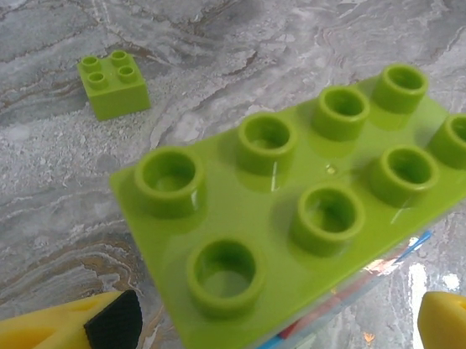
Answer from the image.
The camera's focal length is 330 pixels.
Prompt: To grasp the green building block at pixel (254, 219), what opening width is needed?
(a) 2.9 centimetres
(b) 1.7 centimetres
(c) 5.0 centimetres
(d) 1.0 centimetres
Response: a

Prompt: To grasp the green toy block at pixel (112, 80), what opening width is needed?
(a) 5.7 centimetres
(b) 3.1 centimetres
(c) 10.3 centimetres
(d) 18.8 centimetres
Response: b

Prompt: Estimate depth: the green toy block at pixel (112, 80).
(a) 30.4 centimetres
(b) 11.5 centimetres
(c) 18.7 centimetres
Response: c

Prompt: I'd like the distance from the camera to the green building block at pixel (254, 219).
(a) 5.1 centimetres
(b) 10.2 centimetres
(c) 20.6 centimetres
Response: a

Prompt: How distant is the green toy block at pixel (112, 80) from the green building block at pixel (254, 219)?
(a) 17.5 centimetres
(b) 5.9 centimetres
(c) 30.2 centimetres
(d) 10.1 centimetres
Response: a

